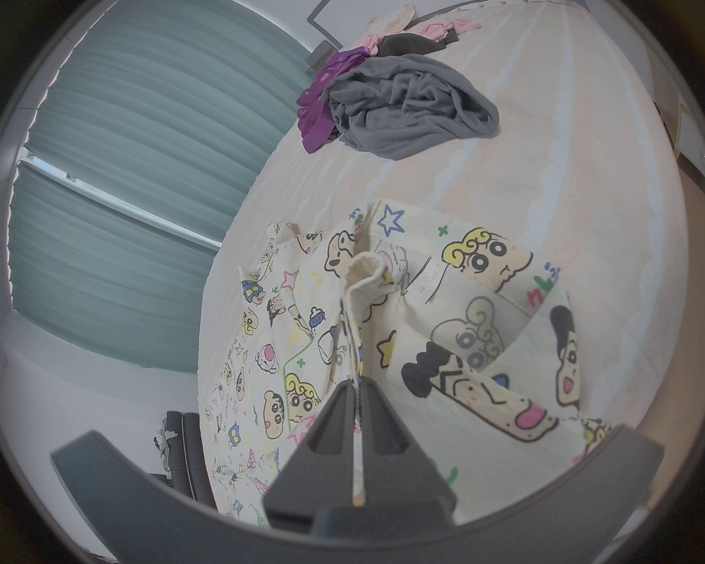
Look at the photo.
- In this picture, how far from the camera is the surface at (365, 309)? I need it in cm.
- 12.2 cm
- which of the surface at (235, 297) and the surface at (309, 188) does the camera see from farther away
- the surface at (235, 297)
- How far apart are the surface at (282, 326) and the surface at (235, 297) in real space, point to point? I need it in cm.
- 28.9 cm
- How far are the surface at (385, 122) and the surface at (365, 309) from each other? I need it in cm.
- 23.0 cm
